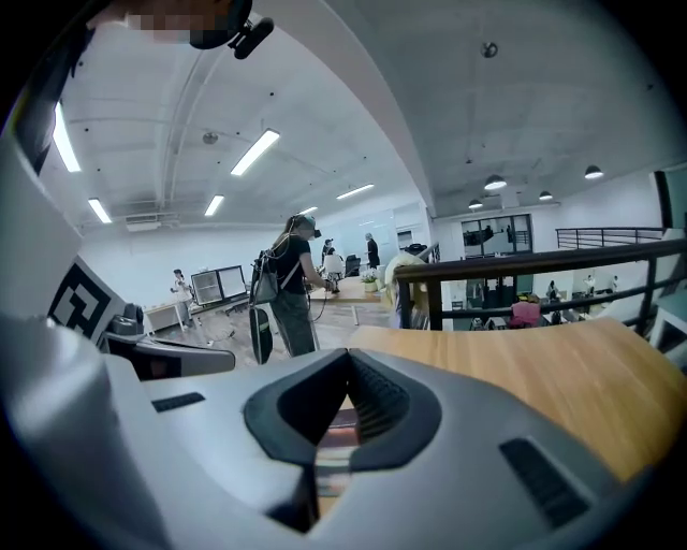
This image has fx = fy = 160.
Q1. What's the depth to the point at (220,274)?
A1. 1.89 m

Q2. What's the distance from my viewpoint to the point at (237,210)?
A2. 4.56 m

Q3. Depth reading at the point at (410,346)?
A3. 0.53 m

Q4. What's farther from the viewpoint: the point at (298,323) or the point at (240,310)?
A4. The point at (240,310)

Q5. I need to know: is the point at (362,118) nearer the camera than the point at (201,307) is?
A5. No

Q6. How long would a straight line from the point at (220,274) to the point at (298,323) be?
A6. 1.66 m

